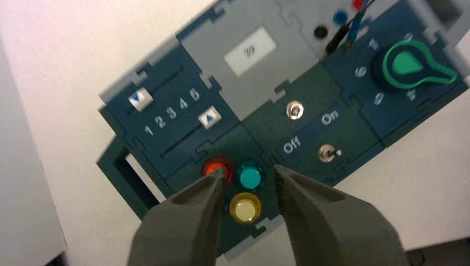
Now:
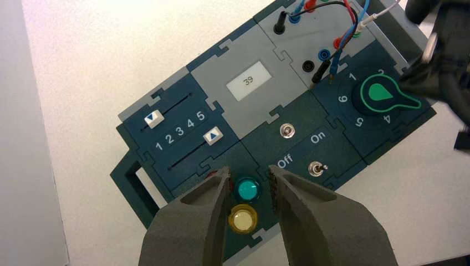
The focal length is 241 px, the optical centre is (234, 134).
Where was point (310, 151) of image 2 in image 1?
[321, 133]
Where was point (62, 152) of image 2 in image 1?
[46, 135]
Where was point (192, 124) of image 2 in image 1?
[185, 104]
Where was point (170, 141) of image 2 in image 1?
[161, 125]
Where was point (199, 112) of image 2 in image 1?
[192, 90]
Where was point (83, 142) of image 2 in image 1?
[69, 124]
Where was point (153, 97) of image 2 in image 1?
[138, 73]
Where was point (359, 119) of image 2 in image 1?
[378, 96]
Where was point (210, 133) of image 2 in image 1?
[206, 115]
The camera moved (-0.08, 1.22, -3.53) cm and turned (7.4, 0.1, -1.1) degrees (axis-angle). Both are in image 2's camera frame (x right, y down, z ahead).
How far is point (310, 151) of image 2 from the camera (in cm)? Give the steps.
Match in image 1: (321, 133)
Lens distortion: small
With the camera's turn undone = (321, 133) rotated by (-7.4, -0.1, 1.1) degrees = (321, 166)
Parallax in y = 166 - 151 = 15 px
Pixels from centre = 166 - 134 = 32 px
Depth = (focal length * move down - pixels from centre * move ahead) / parallax = (241 * 1.22 - 32 * (-3.53)) / 15 = (294.02 - (-112.96)) / 15 = 406.98 / 15 = 27.1 cm
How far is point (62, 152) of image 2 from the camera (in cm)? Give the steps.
Match in image 1: (46, 135)
Lens distortion: small
With the camera's turn undone = (46, 135) rotated by (-7.4, -0.1, 1.1) degrees = (44, 163)
Parallax in x = 44 - 62 = -18 px
Pixels from centre = 44 - 234 = -190 px
Depth = (focal length * move right - pixels from centre * move ahead) / parallax = (241 * (-0.08) - (-190) * (-3.53)) / (-18) = (-19.28 - 670.7) / (-18) = -689.98 / (-18) = 38.3 cm
